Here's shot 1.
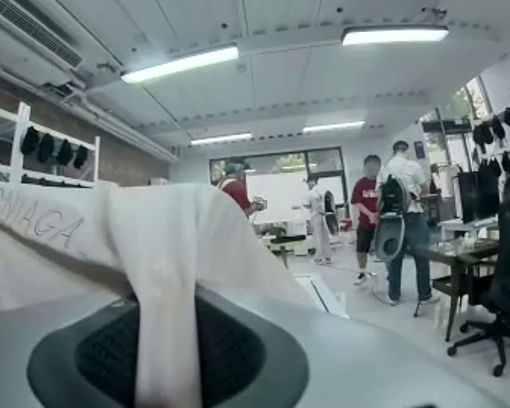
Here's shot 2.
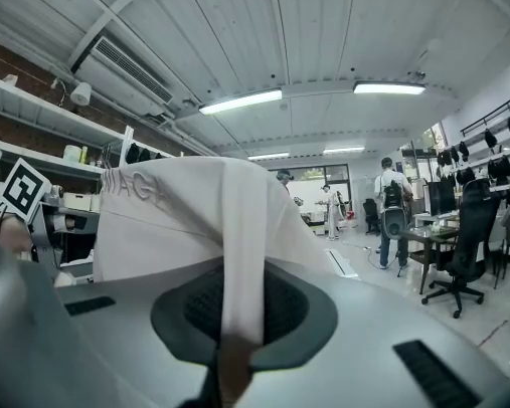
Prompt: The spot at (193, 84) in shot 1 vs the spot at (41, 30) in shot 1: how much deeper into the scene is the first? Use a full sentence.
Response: Relative to the camera, the spot at (193, 84) in shot 1 is deeper than the spot at (41, 30) in shot 1 by 6.3 ft.

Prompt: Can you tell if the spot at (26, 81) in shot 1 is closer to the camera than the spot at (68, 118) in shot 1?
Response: yes

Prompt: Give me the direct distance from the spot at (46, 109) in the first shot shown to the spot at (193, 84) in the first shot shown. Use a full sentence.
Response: Taking depth into account, the spot at (46, 109) in the first shot shown and the spot at (193, 84) in the first shot shown are 7.0 ft apart.

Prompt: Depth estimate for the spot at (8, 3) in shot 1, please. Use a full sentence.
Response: The spot at (8, 3) in shot 1 appears at a camera distance of 2.1 ft.

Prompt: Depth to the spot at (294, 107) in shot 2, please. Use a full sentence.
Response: The spot at (294, 107) in shot 2 is at a depth of 8.5 ft.

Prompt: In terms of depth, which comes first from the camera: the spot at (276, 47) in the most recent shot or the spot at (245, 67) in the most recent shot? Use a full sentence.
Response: For the spot at (276, 47) in the most recent shot versus the spot at (245, 67) in the most recent shot, closer to the camera is the spot at (276, 47) in the most recent shot.

